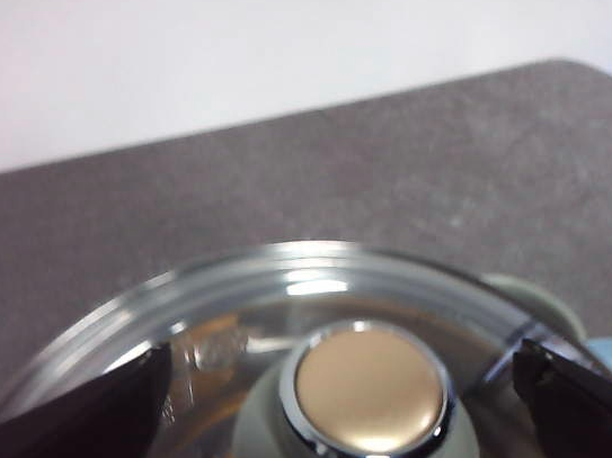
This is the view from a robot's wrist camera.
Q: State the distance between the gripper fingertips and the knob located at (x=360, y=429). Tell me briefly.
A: Close to 1.8 cm.
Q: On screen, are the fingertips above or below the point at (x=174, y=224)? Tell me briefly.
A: The fingertips appear below the point at (x=174, y=224) in the frame.
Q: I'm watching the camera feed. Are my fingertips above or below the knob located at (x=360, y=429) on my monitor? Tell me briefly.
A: The fingertips appear above the knob located at (x=360, y=429) in the shot.
